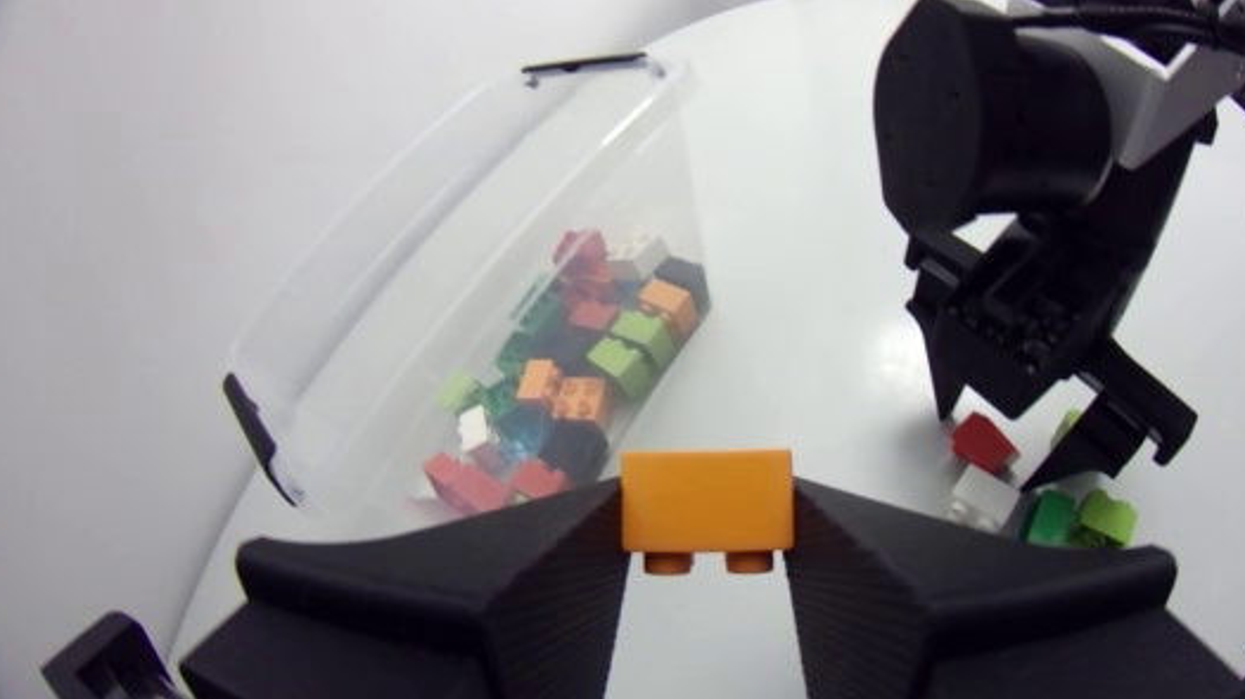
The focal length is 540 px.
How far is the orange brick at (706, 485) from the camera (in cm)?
9.9
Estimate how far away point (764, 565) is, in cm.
9.2
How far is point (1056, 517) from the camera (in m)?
0.210
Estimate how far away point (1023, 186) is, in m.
0.121
